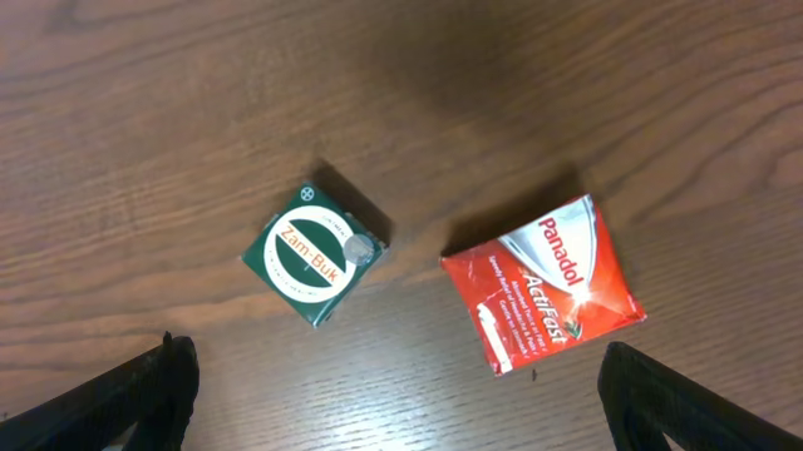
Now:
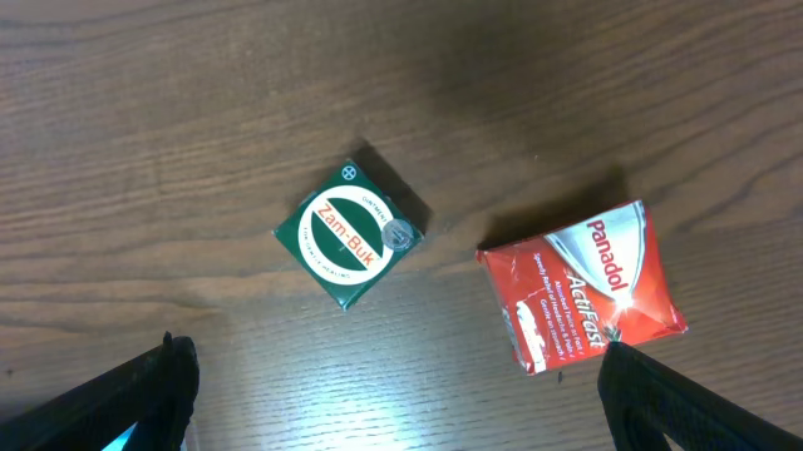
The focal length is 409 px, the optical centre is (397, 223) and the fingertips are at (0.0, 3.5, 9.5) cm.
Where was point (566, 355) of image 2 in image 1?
[530, 353]
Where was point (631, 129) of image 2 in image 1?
[579, 125]
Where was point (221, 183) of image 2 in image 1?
[191, 214]
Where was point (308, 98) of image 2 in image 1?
[266, 124]
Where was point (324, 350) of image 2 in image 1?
[303, 367]
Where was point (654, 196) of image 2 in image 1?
[608, 188]
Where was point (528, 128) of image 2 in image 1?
[480, 133]
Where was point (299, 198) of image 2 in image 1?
[264, 222]
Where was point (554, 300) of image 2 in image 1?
[512, 300]
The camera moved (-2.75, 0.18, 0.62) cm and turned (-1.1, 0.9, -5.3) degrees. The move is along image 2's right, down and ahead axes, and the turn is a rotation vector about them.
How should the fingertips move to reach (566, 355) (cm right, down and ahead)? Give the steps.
Same point in image 1: (530, 353)
Lens distortion: small
Corrected for the turn = (530, 353) rotated by (1.1, -0.9, 5.3) degrees = (510, 355)
Shift in x = 510 - 566 = -56 px
Pixels from centre = 510 - 397 = 113 px
Depth = (focal length · move right - pixels from centre · move ahead) / shift = (409 · (-2.75) - 113 · 0.62) / (-56) = (-1124.75 - 70.06) / (-56) = -1194.81 / (-56) = 21.3 cm
Right of the camera = (x - centre x) · depth / focal length = (566 - 397) · 21.3 / 409 = 8.8 cm
Down from the camera = (y - centre y) · depth / focal length = (355 - 223) · 21.3 / 409 = 6.9 cm
From the fingertips = (right, down, depth) - fingertips = (8.8, 6.9, 21.3) - (0.0, 3.5, 9.5) = (8.8, 3.4, 11.8) cm
Would the fingertips close on that exact spot? no
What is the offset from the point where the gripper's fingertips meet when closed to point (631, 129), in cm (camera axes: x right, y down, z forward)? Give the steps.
Same point in image 1: (579, 125)
Lens distortion: small
Corrected for the turn = (579, 125) rotated by (1.1, -0.9, 5.3) degrees = (581, 134)
Shift in x = 581 - 631 = -50 px
Pixels from centre = 581 - 397 = 184 px
Depth = (focal length · move right - pixels from centre · move ahead) / shift = (409 · (-2.75) - 184 · 0.62) / (-50) = (-1124.75 - 114.08) / (-50) = -1238.83 / (-50) = 24.8 cm
Right of the camera = (x - centre x) · depth / focal length = (631 - 397) · 24.8 / 409 = 14.2 cm
Down from the camera = (y - centre y) · depth / focal length = (129 - 223) · 24.8 / 409 = -5.7 cm
From the fingertips = (right, down, depth) - fingertips = (14.2, -5.7, 24.8) - (0.0, 3.5, 9.5) = (14.2, -9.2, 15.3) cm
Would the fingertips close on that exact spot? no
